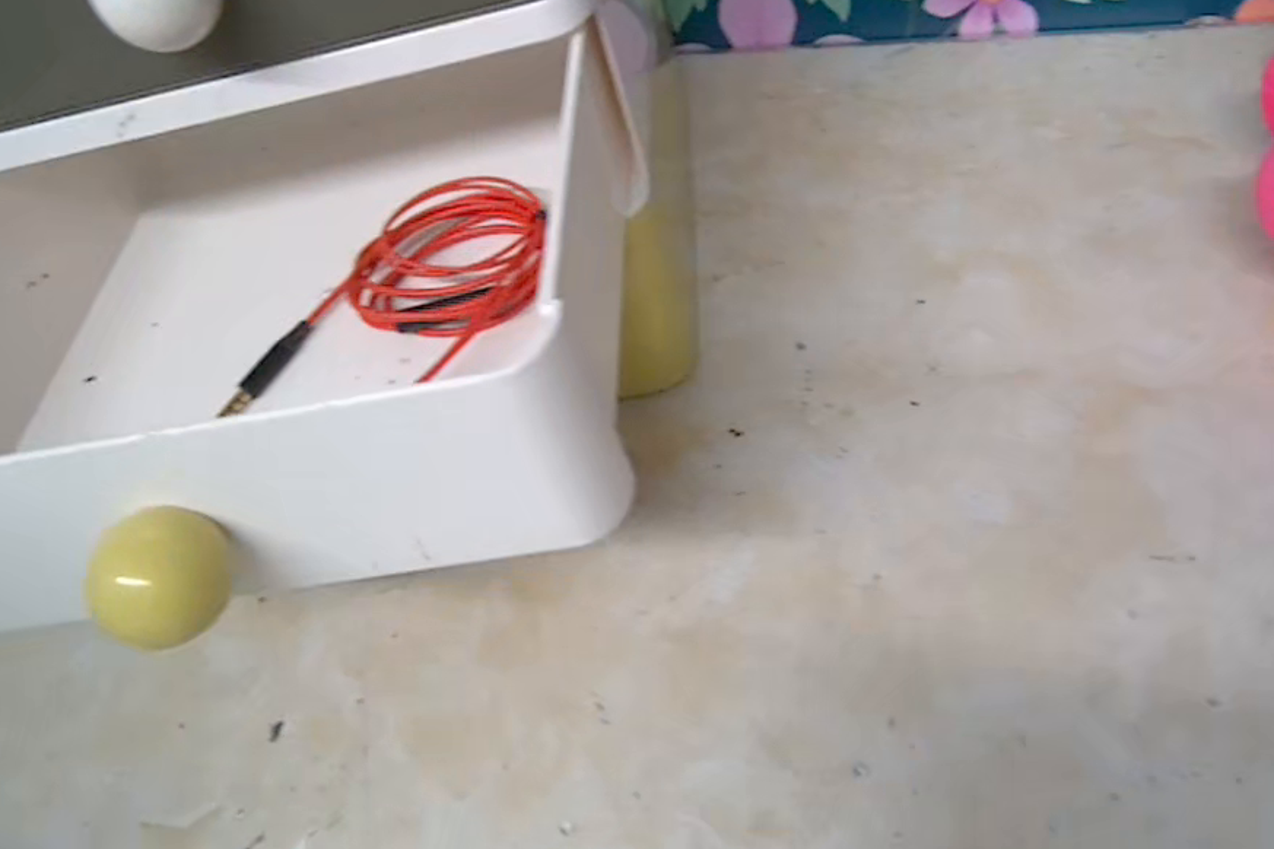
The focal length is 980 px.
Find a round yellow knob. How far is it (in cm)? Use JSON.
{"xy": [161, 563], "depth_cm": 20.3}
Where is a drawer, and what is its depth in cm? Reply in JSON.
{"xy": [5, 412], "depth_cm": 28.7}
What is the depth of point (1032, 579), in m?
0.287
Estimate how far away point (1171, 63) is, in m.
0.431
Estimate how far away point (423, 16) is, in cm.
25.7
